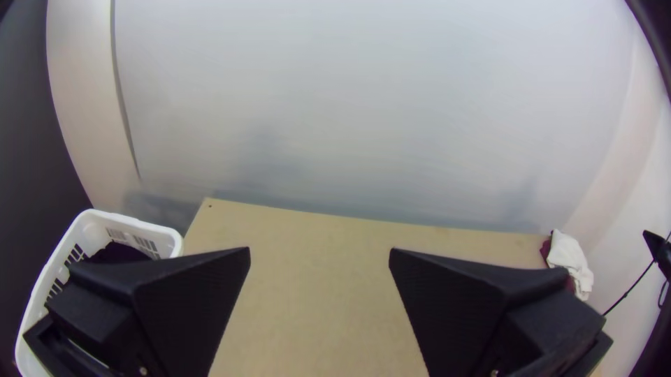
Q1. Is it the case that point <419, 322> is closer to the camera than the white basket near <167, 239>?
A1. yes

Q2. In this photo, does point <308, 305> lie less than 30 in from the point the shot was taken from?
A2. yes

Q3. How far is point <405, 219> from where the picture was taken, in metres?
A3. 0.72 m, roughly.

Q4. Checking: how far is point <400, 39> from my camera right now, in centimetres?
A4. Maybe 41 cm.

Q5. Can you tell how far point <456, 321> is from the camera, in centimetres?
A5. Depth: 6 cm.

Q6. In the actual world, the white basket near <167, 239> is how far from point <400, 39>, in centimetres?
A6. Estimated: 66 cm.

